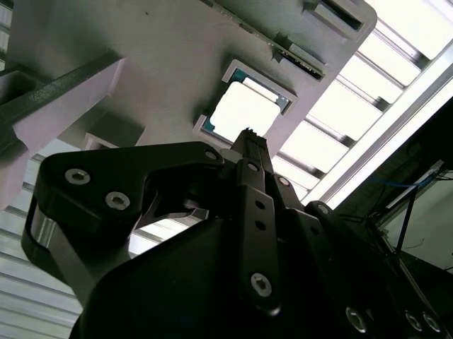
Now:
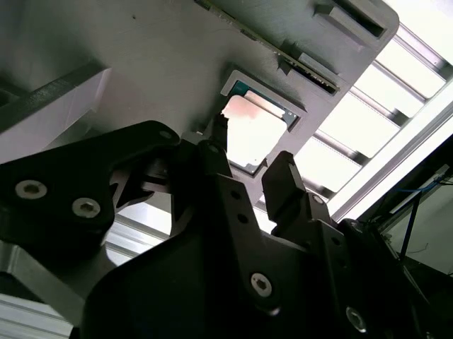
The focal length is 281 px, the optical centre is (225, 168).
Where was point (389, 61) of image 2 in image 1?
[371, 53]
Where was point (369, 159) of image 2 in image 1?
[356, 141]
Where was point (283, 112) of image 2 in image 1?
[277, 97]
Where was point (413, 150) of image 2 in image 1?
[394, 133]
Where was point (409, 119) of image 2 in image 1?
[390, 105]
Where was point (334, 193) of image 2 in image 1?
[324, 174]
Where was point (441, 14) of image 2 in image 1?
[414, 11]
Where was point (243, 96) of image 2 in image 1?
[242, 82]
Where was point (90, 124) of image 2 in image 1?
[106, 109]
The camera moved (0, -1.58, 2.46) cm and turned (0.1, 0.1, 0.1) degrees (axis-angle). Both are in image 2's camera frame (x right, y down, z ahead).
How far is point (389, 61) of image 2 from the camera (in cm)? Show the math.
Same point in image 1: (371, 53)
Lens distortion: small
With the camera's turn undone = (371, 53) rotated by (-0.1, -0.1, -0.1) degrees = (370, 53)
Parallax in x = 370 - 389 = -19 px
Pixels from centre = 370 - 225 = 145 px
Depth = (focal length * move right - pixels from centre * move ahead) / parallax = (281 * 0 - 145 * 2.46) / (-19) = (0 - 356.7) / (-19) = -356.7 / (-19) = 18.8 cm
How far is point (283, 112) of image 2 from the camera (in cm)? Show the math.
Same point in image 1: (277, 97)
Lens distortion: small
With the camera's turn undone = (277, 97) rotated by (-0.1, -0.1, -0.1) degrees = (276, 97)
Parallax in y = 97 - 112 = -15 px
Pixels from centre = 97 - 168 = -71 px
Depth = (focal length * move down - pixels from centre * move ahead) / parallax = (281 * (-1.58) - (-71) * 2.46) / (-15) = (-443.98 - (-174.66)) / (-15) = -269.32 / (-15) = 18.0 cm
